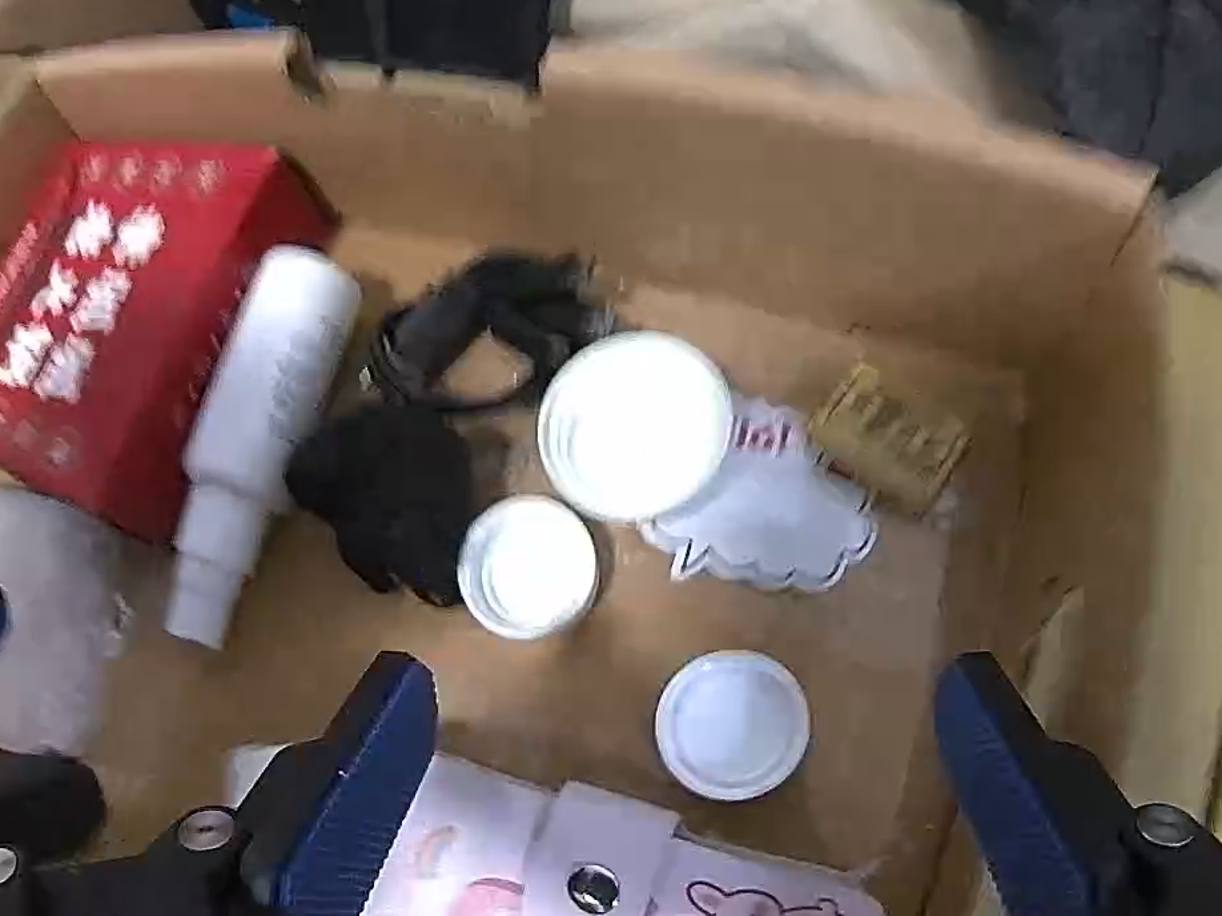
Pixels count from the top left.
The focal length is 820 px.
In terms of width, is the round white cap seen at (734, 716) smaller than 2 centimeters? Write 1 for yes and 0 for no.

0

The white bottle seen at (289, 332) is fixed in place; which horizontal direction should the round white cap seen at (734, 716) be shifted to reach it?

Left.

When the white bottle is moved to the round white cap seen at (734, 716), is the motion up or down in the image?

Down.

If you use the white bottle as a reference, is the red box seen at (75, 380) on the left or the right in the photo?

Left.

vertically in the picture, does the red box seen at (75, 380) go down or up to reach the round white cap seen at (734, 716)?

Down.

